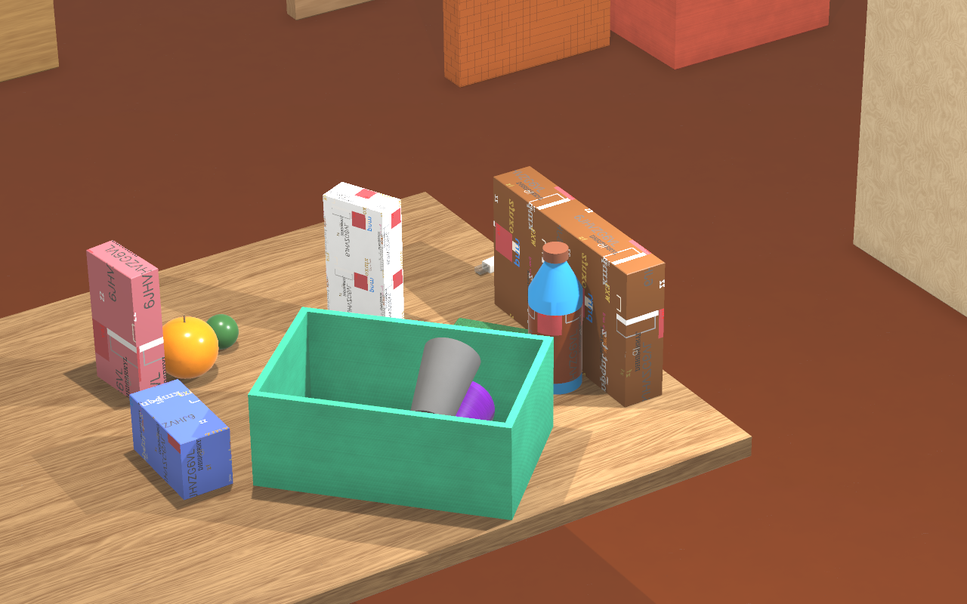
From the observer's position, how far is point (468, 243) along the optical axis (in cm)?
379.8

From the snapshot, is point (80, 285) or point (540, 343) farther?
point (80, 285)

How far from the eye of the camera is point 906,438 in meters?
4.707

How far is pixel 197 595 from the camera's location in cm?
312.8

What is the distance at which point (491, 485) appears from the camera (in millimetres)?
3229

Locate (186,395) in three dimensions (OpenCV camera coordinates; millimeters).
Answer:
(-337, 106, 3338)

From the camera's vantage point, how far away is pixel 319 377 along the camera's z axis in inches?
135.85

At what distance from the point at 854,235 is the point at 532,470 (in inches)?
80.36

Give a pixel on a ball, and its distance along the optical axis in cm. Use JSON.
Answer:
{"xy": [224, 330], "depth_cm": 354.6}

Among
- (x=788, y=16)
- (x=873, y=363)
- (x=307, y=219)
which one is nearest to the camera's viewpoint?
(x=873, y=363)

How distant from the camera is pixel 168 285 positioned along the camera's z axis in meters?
3.712

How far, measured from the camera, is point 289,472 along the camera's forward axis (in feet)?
10.792

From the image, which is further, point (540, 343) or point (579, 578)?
point (579, 578)

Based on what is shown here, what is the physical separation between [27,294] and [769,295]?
1293 mm

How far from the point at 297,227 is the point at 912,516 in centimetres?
137.7

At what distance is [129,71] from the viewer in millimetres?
5927

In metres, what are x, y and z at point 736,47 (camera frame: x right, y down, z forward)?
(0.512, -0.516, 5.963)

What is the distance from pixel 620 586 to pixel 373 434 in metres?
1.204
